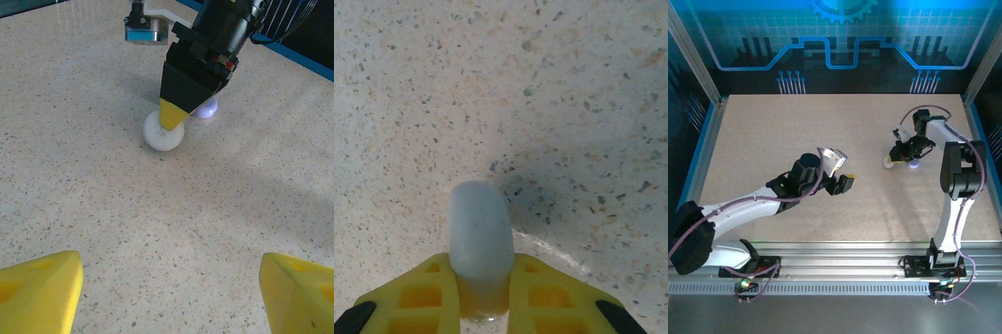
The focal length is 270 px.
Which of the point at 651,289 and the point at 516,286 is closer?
the point at 516,286

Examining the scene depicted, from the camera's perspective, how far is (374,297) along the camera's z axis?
6.2 cm

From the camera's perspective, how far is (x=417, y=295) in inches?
2.72

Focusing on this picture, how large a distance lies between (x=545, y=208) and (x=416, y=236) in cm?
8.9

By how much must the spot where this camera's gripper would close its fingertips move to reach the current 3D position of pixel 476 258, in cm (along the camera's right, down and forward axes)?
(-0.1, -0.9, -1.6)

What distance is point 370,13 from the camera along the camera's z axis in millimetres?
138

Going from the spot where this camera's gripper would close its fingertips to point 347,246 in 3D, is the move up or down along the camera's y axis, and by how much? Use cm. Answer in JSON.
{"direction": "down", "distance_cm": 2.8}

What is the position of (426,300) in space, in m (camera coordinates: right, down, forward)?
(-0.020, 0.035, 0.070)

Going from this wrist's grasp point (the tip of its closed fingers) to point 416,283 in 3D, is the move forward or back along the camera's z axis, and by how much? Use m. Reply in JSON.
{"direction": "back", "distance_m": 0.023}

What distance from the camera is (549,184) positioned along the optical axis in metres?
0.116

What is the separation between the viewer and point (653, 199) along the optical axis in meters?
0.100

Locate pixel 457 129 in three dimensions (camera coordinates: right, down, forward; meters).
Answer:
(-0.021, -0.018, 0.130)

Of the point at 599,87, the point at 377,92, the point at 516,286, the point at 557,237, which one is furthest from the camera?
the point at 377,92

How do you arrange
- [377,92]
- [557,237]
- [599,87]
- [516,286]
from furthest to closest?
1. [377,92]
2. [557,237]
3. [599,87]
4. [516,286]

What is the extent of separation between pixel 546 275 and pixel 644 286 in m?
0.057

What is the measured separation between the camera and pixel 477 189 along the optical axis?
8.9cm

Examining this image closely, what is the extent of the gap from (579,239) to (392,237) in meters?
0.123

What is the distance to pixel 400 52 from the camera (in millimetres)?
135

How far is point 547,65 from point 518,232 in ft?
0.242

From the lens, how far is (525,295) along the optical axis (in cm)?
6.7

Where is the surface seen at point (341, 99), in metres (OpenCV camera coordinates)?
(-0.102, -0.043, 0.166)

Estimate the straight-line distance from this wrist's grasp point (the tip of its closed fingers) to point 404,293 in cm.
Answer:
3.3

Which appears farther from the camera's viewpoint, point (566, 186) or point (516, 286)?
point (566, 186)

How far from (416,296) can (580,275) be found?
0.077m

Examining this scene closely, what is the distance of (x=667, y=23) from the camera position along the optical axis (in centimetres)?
8.6

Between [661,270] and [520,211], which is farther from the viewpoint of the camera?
[520,211]

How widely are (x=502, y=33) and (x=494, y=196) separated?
66mm
